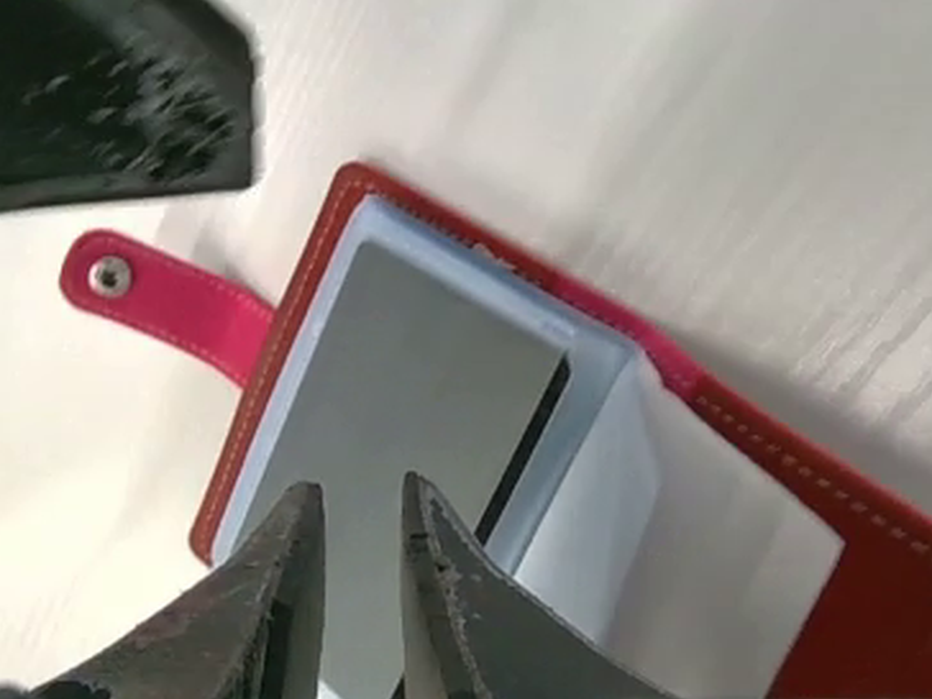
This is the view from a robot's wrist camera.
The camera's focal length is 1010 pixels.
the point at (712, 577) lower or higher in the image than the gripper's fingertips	lower
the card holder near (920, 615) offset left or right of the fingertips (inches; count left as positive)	-3.4
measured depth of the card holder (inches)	6.1
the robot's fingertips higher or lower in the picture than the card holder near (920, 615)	higher
